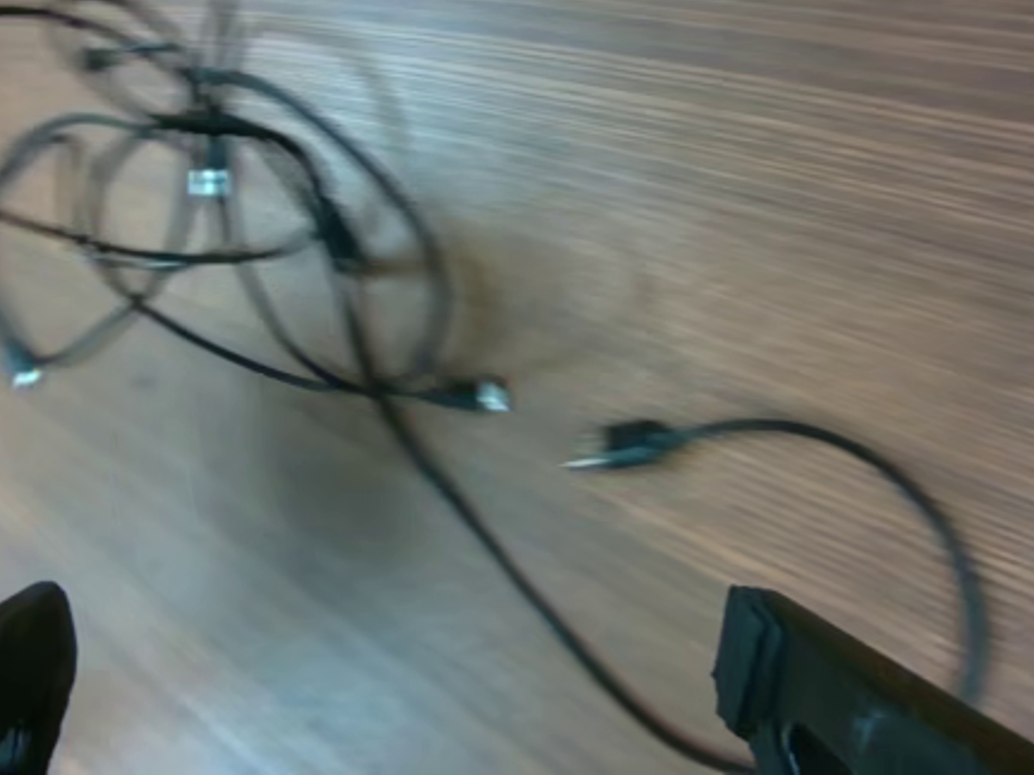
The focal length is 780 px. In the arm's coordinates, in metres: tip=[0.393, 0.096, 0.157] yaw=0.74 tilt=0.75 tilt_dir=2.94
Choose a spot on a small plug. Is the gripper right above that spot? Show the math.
Small plug: pixel (633, 443)
Spot straight below the gripper: (674, 532)
Error right in the image ~ -0.012 m
Error up in the image ~ 0.027 m
Image right, in the arm's axes = (cos(yaw), sin(yaw)) = (cos(0.74), sin(0.74)) = (0.738, 0.674)
Image up, in the arm's axes = (-sin(yaw), cos(yaw)) = (-0.674, 0.738)
Move = error right * image right + error up * image up = -0.012 * (0.738, 0.674) + 0.027 * (-0.674, 0.738) = (-0.027, 0.012) m
New position = tip + move = (0.393, 0.096) + (-0.027, 0.012) = (0.366, 0.108) m
Distance to move = sqrt((-0.027)**2 + 0.012**2) = 0.030 m
Lined up (within 0.02 m)? 0.030 >= 0.02, so no
